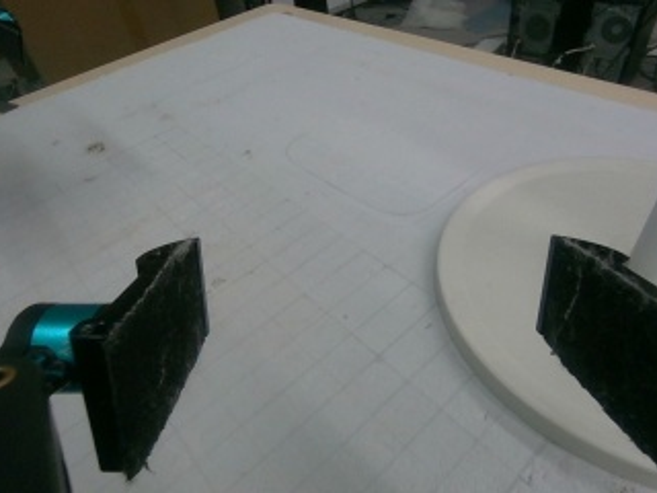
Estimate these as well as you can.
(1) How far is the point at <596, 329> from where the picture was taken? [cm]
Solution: 8.2cm
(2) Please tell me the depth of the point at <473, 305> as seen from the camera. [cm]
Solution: 22.5cm
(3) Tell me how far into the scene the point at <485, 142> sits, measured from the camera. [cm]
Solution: 34.6cm
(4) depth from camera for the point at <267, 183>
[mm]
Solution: 342mm
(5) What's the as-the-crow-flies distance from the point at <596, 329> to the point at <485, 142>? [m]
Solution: 0.290m
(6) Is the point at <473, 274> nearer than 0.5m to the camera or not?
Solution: yes
